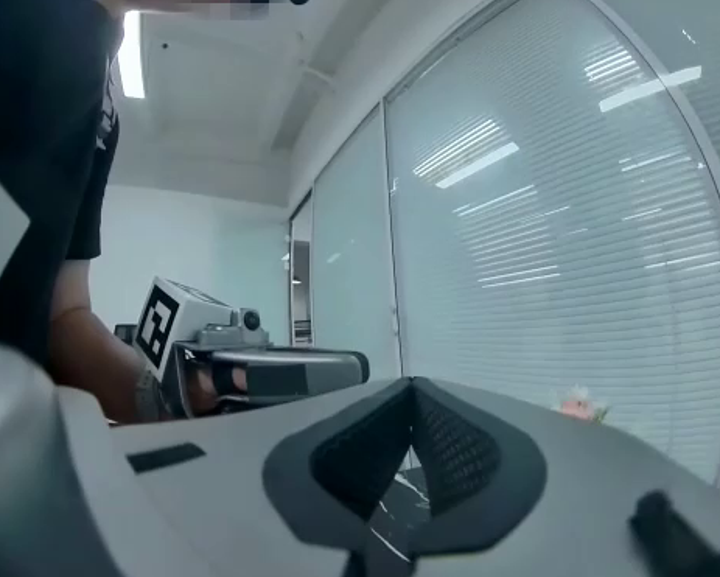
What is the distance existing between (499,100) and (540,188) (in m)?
0.387

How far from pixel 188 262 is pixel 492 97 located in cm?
308.7

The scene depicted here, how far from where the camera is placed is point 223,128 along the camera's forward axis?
255.5 cm

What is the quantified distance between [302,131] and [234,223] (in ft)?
4.622

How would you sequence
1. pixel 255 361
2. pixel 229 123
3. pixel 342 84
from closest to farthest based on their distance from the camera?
pixel 255 361 < pixel 342 84 < pixel 229 123

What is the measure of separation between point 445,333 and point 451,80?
42.77 inches

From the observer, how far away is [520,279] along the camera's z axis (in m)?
0.571

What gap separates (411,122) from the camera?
962 millimetres

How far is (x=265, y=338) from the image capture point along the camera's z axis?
0.249 metres

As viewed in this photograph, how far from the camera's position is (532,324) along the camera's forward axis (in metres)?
0.540

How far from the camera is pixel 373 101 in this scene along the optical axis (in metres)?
1.209

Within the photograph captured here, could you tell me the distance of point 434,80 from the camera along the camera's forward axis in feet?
2.697

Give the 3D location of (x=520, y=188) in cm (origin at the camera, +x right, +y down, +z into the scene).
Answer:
(46.8, -29.3, 55.1)

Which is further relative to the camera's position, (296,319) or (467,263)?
(296,319)

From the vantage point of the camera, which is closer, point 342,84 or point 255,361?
point 255,361

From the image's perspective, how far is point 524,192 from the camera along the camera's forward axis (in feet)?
1.767

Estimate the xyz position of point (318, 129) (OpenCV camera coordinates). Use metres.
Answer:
(-0.485, -1.584, 2.101)

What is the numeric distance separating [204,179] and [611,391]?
3.785m

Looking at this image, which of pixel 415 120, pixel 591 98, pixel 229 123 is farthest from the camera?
pixel 229 123

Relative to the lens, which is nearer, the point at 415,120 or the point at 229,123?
the point at 415,120

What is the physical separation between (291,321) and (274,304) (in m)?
0.284

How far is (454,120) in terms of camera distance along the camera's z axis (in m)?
0.744

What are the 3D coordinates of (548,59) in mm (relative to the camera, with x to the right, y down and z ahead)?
(558, -722, 380)
